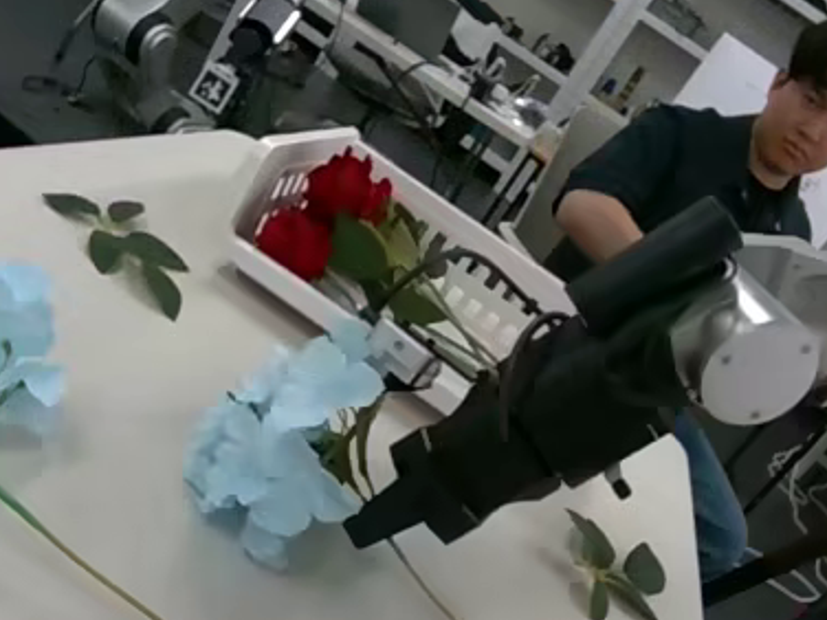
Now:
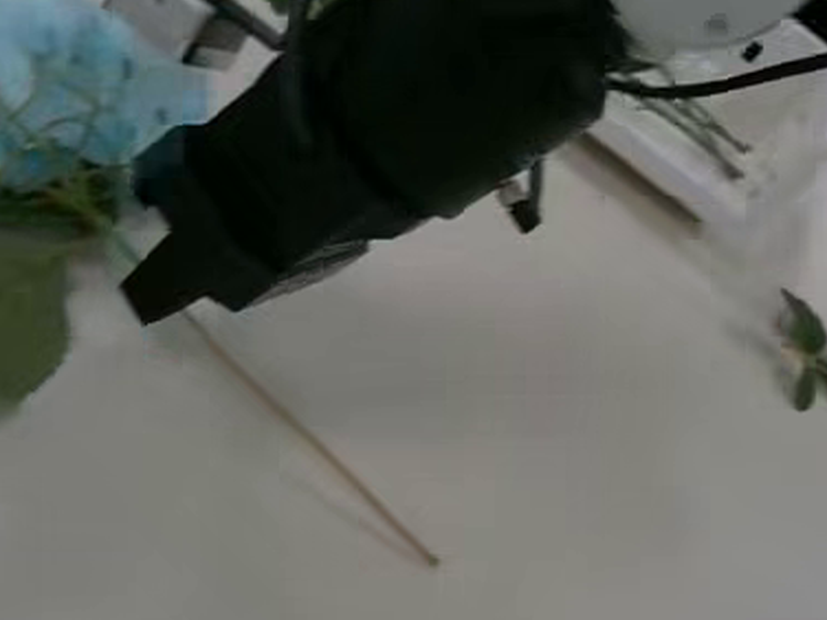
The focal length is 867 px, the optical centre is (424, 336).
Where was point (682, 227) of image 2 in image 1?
hidden
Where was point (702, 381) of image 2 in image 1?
[506, 598]
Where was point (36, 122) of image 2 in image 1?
out of view
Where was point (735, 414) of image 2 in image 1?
out of view
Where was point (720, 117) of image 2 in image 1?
hidden
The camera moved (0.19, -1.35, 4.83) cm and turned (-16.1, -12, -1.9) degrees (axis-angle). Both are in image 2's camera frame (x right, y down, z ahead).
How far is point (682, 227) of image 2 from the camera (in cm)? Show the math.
Same point in image 1: hidden, so can't triangulate
Depth by eye ≈ 69.4 cm
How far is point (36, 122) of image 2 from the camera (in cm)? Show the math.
Same point in image 1: out of view, so can't triangulate
Depth by eye ≈ 36.0 cm
